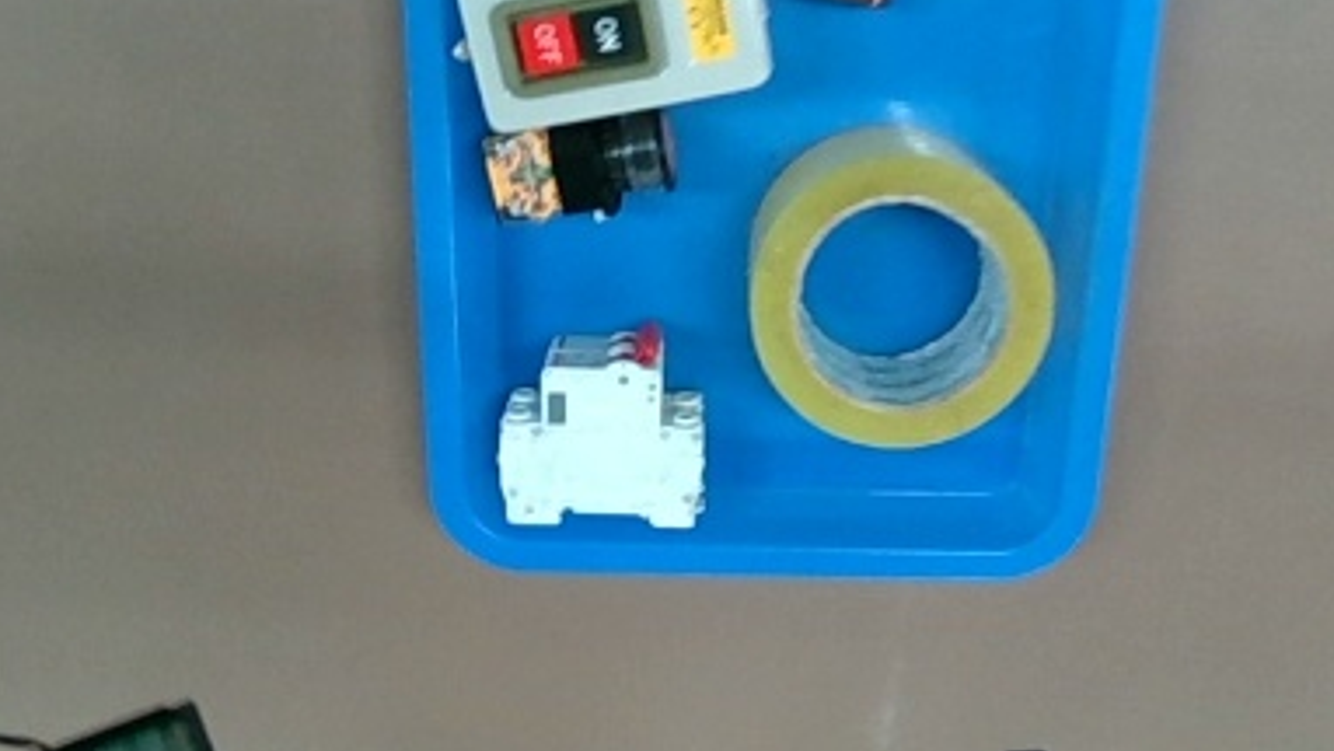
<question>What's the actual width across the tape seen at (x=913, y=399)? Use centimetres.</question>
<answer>I'd estimate 11cm.</answer>
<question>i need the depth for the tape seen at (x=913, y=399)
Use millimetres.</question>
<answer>Depth: 509mm.</answer>
